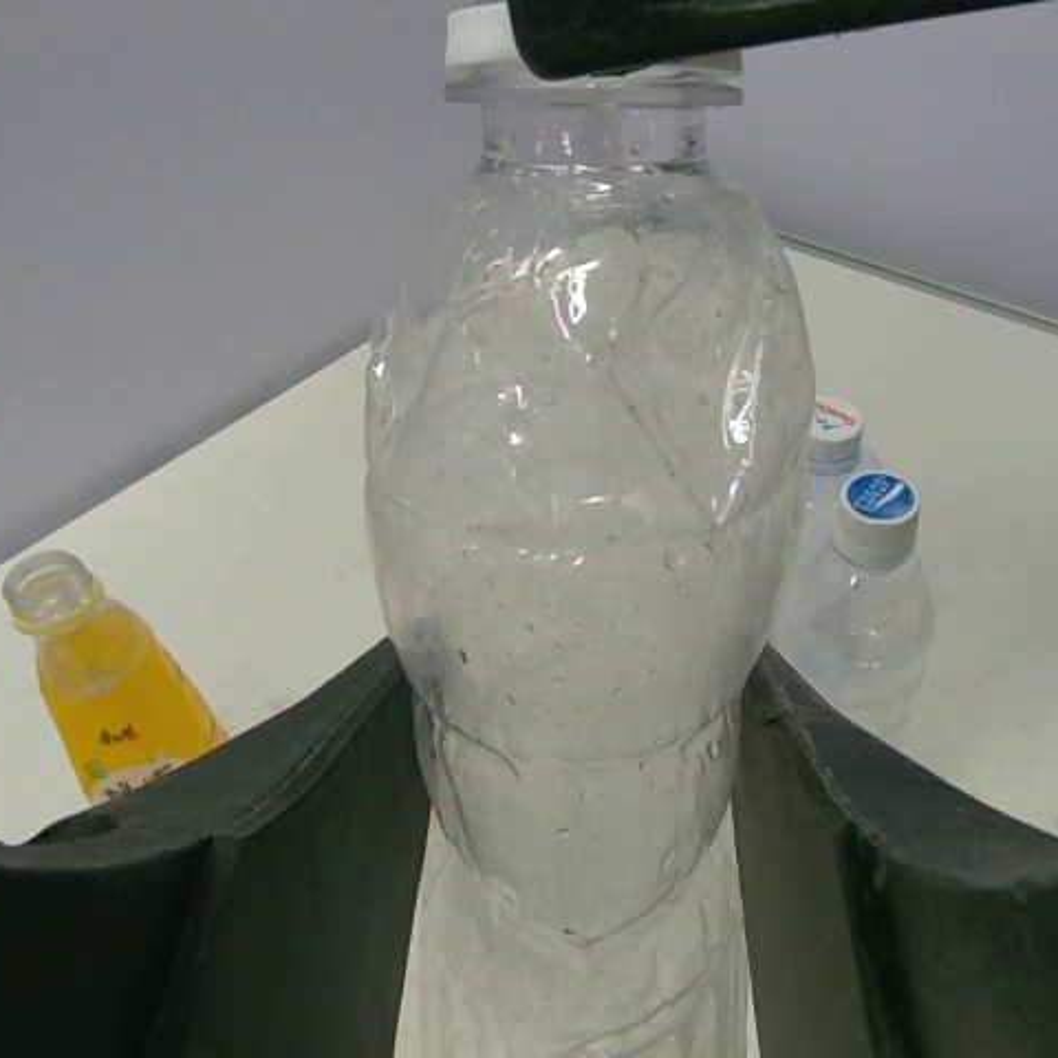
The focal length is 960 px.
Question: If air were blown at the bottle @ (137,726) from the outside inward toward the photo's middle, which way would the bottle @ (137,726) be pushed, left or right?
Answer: Right.

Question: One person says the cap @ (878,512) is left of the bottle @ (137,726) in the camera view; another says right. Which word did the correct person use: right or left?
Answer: Right.

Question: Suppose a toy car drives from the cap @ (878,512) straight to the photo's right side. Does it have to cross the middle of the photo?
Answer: No.

